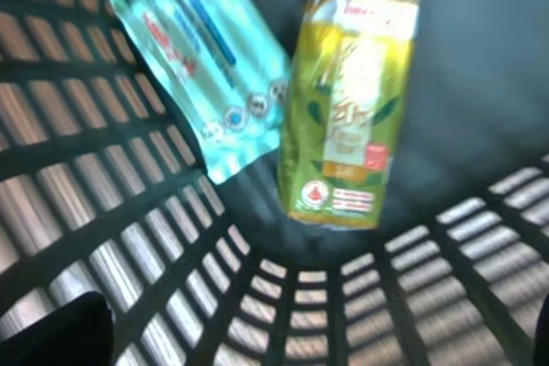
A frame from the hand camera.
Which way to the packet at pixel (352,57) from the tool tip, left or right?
right
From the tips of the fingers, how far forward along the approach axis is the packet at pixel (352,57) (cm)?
about 18.9 cm
